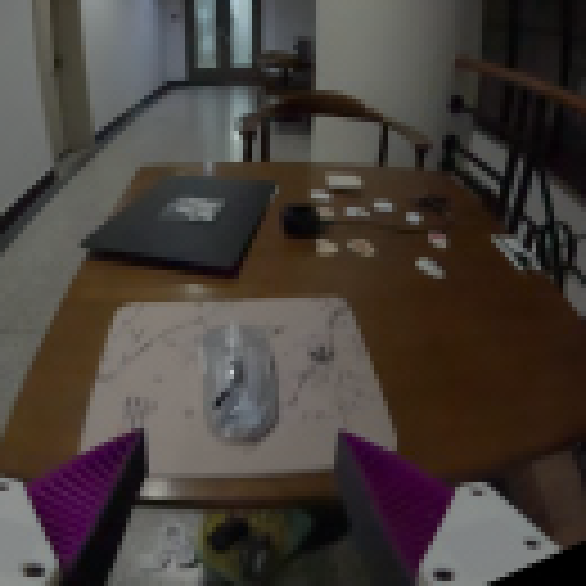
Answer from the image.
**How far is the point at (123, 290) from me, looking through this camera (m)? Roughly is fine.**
Approximately 0.45m.

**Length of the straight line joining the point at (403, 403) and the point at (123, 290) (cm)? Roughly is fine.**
Approximately 34cm.

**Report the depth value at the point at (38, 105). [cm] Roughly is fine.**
Approximately 218cm.

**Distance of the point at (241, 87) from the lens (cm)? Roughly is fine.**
Approximately 644cm.

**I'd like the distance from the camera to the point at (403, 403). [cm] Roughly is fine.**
Approximately 35cm.

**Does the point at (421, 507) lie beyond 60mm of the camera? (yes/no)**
Yes.

